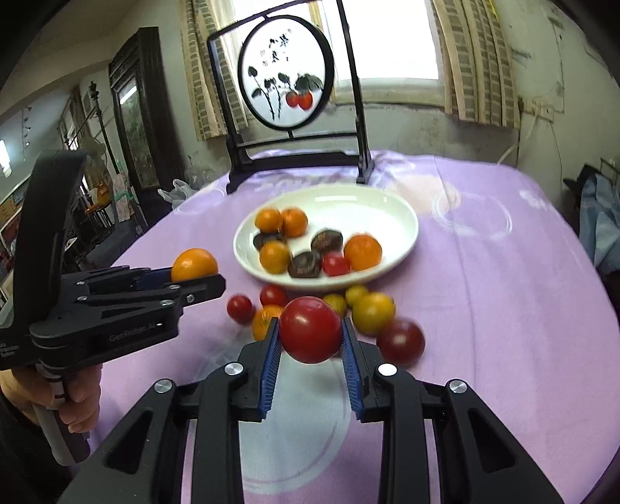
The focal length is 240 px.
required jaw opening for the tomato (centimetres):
2.9
